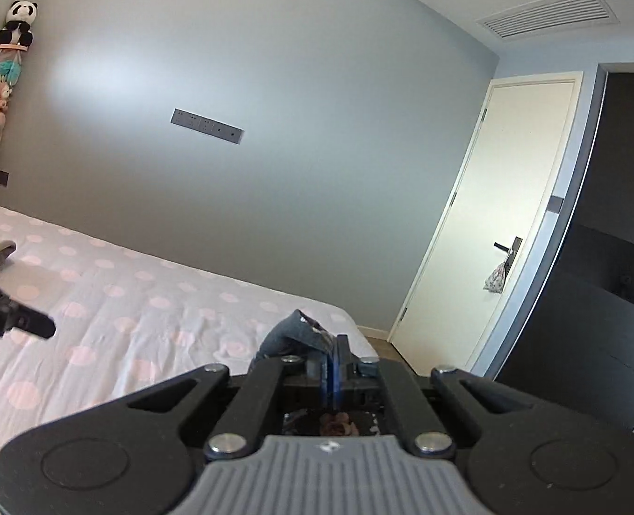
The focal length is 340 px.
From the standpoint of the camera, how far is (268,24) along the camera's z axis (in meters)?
1.724

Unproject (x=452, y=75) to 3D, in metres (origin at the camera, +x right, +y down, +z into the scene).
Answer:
(0.979, -1.335, 2.156)

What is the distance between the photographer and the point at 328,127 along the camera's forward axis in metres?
2.027

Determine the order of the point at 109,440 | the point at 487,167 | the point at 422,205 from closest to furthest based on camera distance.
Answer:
the point at 109,440 < the point at 487,167 < the point at 422,205

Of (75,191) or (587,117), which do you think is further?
(75,191)

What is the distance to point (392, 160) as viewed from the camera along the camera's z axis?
2.214 m

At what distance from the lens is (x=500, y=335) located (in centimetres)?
158.6

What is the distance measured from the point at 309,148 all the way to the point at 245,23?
89.3 cm

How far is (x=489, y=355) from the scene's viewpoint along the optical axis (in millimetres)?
1609

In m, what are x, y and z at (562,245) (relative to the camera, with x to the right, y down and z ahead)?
(1.211, -0.056, 1.407)

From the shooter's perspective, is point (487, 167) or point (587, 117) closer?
point (587, 117)

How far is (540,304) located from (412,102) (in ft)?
5.040

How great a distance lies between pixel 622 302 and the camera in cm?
102.6

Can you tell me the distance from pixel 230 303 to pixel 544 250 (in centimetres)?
149.4

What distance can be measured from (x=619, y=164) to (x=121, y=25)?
2808mm

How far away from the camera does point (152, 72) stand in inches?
63.70

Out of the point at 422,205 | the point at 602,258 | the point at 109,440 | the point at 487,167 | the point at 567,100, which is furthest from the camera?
the point at 422,205

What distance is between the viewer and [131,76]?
1.583 m

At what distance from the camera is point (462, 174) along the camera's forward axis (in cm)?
221.6

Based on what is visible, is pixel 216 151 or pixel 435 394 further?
pixel 216 151

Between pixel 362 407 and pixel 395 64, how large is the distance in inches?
94.41

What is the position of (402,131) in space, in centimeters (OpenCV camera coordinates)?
(56.9, -84.4, 217.5)

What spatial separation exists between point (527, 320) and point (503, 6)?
6.329 ft
